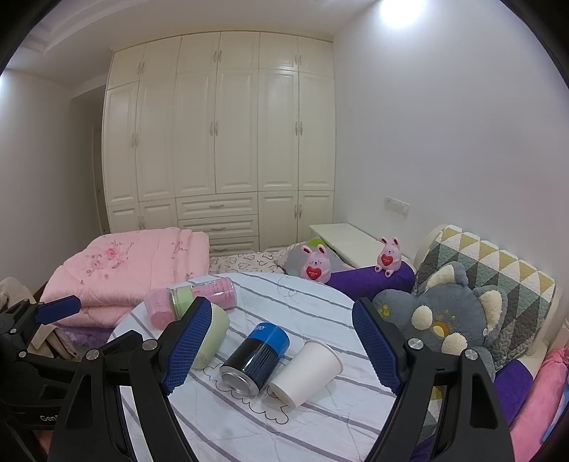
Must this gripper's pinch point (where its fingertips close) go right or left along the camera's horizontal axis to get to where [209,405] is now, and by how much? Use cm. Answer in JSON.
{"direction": "left", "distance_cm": 10.0}

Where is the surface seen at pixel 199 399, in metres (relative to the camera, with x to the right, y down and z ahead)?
(-0.115, 0.221, 0.239)

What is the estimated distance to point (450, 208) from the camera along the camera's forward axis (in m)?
0.86

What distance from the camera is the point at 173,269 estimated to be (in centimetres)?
100.0

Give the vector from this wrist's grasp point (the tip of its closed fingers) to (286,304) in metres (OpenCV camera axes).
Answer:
(0.012, 0.095, 0.340)

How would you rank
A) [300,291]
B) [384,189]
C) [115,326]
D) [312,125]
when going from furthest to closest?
[312,125] → [384,189] → [115,326] → [300,291]

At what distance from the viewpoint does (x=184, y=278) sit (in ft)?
3.24

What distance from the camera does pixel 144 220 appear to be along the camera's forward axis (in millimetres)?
1803

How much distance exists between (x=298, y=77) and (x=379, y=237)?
1.66 metres

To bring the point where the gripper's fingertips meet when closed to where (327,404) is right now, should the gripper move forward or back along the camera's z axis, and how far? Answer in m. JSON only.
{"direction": "forward", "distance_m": 0.107}

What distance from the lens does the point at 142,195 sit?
172.5 cm

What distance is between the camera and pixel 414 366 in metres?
0.06

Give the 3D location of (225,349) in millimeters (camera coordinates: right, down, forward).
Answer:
(-96, 183, 343)

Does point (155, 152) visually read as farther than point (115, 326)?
Yes

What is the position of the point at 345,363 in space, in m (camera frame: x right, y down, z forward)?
(0.105, 0.194, 0.308)

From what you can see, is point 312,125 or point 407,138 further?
point 312,125

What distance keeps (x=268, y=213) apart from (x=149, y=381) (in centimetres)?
207.0

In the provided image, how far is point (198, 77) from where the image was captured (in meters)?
1.47

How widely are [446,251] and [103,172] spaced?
2643 mm

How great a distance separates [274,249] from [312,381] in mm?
1997

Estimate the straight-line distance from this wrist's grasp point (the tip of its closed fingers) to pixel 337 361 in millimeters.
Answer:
190

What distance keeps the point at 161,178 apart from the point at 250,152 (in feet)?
2.80

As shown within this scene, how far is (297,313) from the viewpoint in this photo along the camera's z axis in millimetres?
441

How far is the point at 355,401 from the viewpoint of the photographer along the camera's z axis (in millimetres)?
236

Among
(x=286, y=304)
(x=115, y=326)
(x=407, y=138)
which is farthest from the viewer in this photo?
(x=407, y=138)

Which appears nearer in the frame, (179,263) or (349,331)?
(349,331)

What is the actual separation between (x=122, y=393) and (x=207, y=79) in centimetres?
219.1
